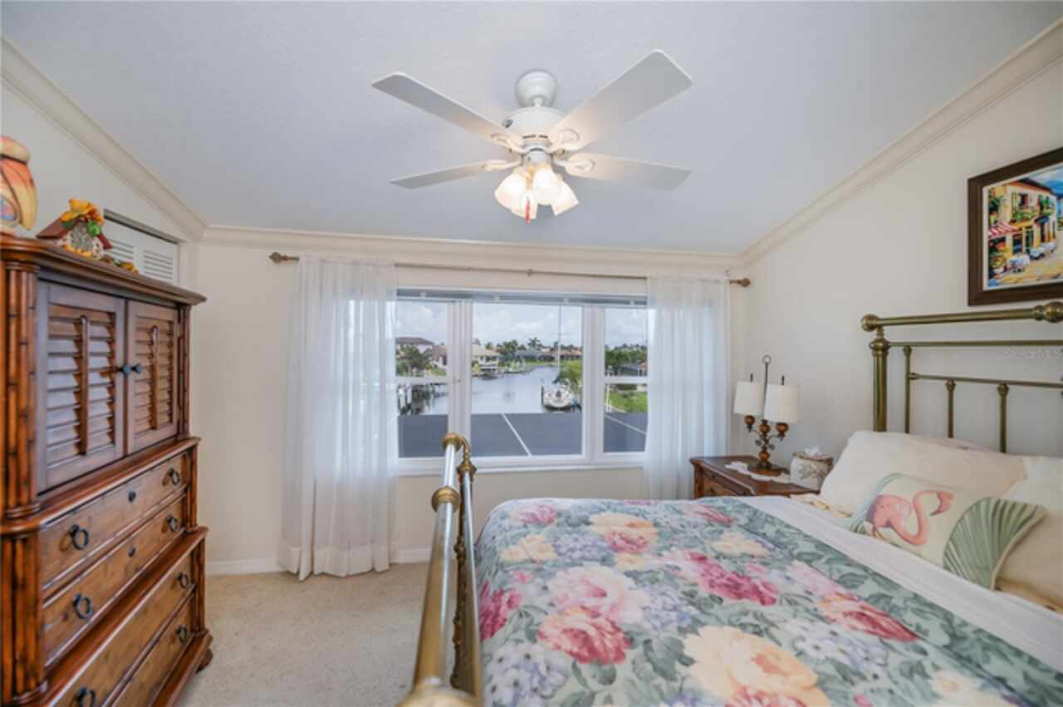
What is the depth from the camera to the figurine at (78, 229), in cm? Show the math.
Edge pixels: (38, 232), (110, 258)
True size across the view ~ 23.2 cm
Size in the image = sqrt((110 - 38)**2 + (258 - 232)**2) = 77 px
Focal length ~ 410 px
Depth = focal length * true size / size in the image = 410 * 23.2 / 77 = 123.5 cm
